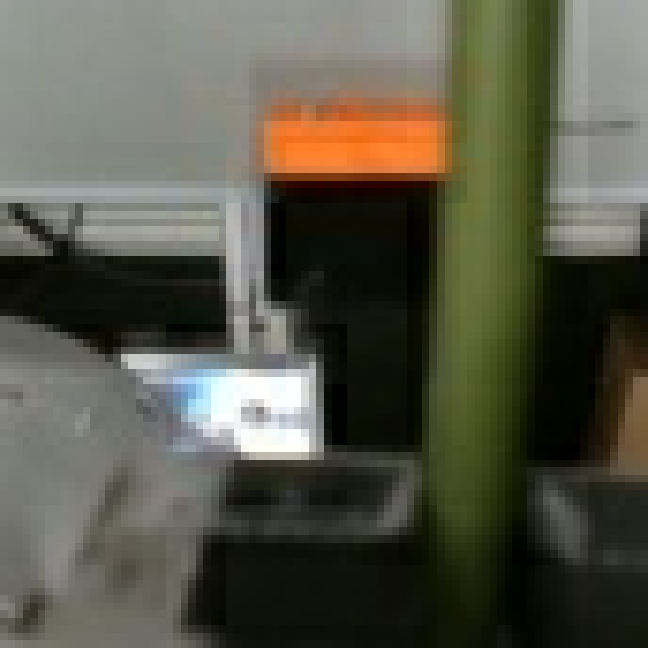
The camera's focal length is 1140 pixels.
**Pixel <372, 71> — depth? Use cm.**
I'd estimate 28.7 cm.

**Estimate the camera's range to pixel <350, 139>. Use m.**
0.283 m or so.

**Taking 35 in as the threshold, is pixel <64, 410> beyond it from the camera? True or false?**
false

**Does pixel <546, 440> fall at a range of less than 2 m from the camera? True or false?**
true

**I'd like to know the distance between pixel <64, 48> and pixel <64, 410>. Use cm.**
That's roughly 15.7 cm.

